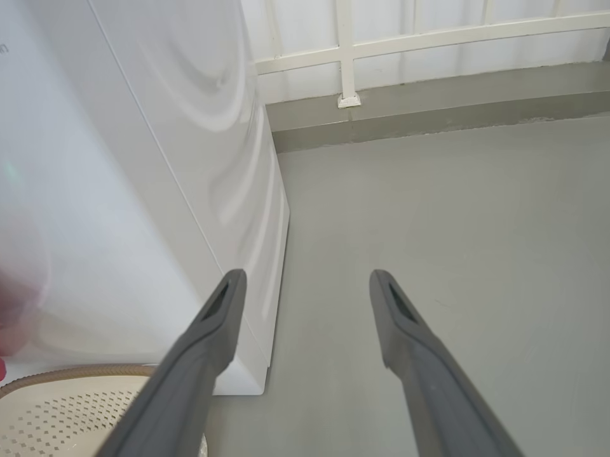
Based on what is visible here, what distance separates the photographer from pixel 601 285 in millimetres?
490

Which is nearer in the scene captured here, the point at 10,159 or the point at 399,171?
the point at 10,159

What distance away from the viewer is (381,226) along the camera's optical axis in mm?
677

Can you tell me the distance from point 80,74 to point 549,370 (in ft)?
1.915

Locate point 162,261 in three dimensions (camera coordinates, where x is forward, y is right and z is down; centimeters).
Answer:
(24.4, -11.3, 2.6)

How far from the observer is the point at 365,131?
0.932 m

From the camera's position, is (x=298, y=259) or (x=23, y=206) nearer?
(x=23, y=206)

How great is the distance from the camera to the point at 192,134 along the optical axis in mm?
286

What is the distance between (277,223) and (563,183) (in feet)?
2.058

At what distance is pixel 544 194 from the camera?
66.2cm

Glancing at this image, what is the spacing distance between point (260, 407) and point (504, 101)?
964mm

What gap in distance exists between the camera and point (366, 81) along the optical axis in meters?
1.073

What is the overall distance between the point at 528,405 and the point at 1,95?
0.582 m

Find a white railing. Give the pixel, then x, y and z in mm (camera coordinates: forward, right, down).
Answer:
(344,44), at (880, 113, -525)

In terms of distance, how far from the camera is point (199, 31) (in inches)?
12.30

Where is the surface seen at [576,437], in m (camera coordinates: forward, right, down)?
(0.354, 0.317, 0.245)

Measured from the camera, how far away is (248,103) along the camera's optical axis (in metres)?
0.477

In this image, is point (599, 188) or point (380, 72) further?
point (380, 72)
